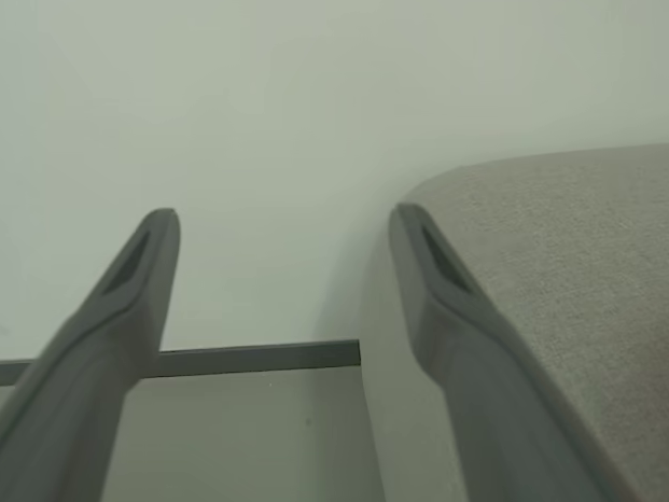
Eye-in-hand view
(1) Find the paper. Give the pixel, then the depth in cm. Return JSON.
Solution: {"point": null, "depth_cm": null}
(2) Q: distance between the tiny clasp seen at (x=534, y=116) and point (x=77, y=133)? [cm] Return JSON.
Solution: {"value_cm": null}
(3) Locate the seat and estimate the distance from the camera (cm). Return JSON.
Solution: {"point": [623, 228], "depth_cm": 35.5}
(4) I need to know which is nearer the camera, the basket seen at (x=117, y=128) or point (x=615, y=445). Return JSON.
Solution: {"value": null}
